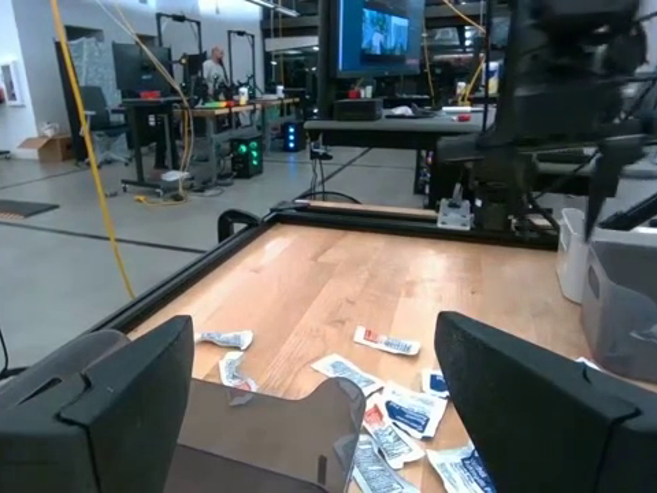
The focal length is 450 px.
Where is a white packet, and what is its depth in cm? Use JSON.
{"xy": [336, 367], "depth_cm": 39.6}
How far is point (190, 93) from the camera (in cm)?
439.5
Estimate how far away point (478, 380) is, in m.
0.09
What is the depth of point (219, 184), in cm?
487.7
